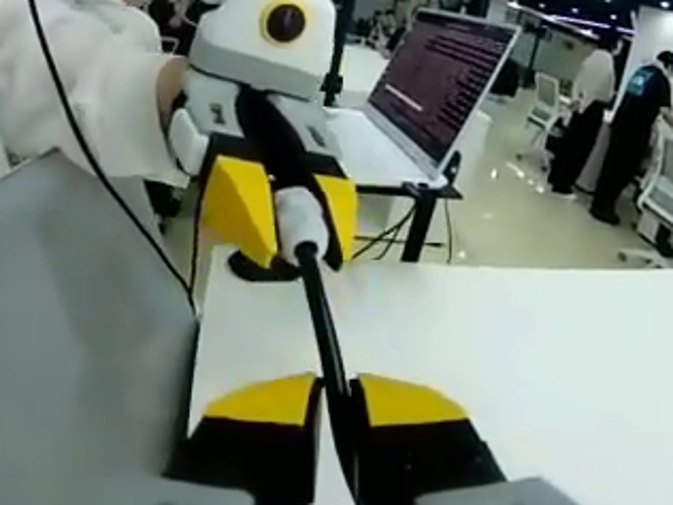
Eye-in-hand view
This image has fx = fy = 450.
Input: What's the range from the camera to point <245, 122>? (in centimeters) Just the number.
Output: 22.7
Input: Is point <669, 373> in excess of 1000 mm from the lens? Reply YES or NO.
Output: NO
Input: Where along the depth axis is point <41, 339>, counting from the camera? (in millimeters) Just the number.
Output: 253
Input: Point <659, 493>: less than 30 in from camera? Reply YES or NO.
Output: YES
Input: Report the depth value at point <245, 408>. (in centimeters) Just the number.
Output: 9.6
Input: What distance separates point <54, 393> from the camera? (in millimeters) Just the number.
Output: 252
